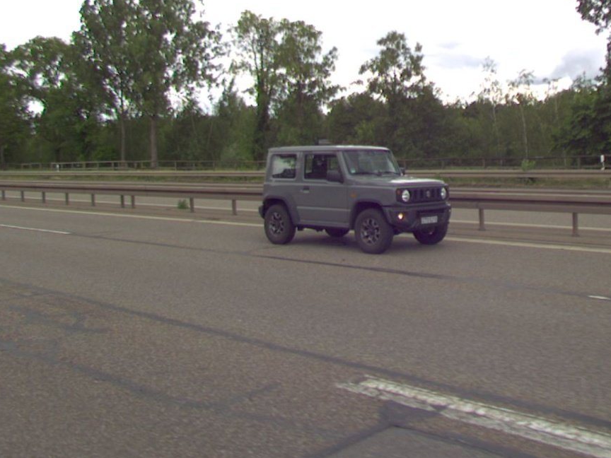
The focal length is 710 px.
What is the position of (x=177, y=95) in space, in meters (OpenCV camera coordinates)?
(-13.12, -13.51, 74.25)

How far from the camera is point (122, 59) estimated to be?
61.4 m

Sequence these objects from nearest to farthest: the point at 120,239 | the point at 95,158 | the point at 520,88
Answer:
the point at 120,239
the point at 520,88
the point at 95,158

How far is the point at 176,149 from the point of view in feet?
239

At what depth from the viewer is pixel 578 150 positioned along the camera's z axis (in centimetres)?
3482

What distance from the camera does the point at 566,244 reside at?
11.3m

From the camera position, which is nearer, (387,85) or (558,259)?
(558,259)

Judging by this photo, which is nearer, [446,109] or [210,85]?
[446,109]

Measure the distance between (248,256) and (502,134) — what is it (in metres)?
36.4

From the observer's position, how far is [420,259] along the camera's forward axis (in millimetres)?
10114

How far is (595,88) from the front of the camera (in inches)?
1612

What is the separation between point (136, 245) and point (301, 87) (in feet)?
128

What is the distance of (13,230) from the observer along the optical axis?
17283 mm

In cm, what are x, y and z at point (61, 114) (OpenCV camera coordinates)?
(-2451, -1152, 7446)

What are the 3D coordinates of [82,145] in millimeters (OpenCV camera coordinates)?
(-22872, -8570, 76289)

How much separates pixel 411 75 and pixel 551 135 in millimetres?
12402

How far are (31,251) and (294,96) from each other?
43.0m

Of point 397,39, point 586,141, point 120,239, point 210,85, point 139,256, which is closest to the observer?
point 139,256

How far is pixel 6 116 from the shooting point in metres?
80.6

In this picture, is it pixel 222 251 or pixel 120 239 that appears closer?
pixel 222 251

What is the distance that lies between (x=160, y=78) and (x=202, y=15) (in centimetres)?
991

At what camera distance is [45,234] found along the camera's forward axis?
51.7 feet

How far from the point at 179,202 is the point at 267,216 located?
34.6 ft
